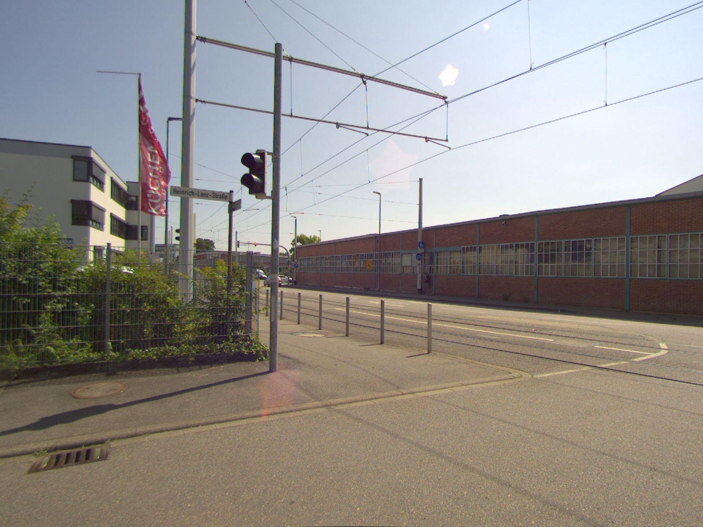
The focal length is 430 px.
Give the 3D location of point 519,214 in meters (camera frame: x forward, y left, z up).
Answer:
(26.57, -10.37, 2.91)

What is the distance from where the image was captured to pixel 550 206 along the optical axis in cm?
2455

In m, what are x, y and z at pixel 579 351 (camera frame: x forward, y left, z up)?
(8.39, -4.45, -1.66)

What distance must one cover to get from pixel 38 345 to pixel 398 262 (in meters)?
34.5

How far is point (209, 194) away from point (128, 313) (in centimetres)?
216

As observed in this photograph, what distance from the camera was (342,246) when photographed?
50.2 meters

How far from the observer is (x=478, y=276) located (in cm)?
2981

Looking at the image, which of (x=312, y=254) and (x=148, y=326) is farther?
(x=312, y=254)

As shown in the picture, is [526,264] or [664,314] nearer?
[664,314]

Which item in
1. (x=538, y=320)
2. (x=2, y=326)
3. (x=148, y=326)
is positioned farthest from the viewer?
(x=538, y=320)

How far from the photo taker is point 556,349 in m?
8.70

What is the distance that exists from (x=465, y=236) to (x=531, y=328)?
19.8m

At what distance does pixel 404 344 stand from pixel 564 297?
18.4m

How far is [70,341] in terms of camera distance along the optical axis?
5827 millimetres

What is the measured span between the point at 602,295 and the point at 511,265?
19.2 ft

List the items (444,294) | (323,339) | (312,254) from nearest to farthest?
(323,339)
(444,294)
(312,254)

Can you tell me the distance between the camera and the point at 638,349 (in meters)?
8.47

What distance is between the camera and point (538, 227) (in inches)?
998

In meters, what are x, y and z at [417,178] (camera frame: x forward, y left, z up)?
(35.72, -5.44, 6.72)

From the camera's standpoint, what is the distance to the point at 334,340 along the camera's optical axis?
904cm

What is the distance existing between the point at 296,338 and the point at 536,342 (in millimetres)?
5241

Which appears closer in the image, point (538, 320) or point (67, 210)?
point (538, 320)

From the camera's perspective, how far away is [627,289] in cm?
2117
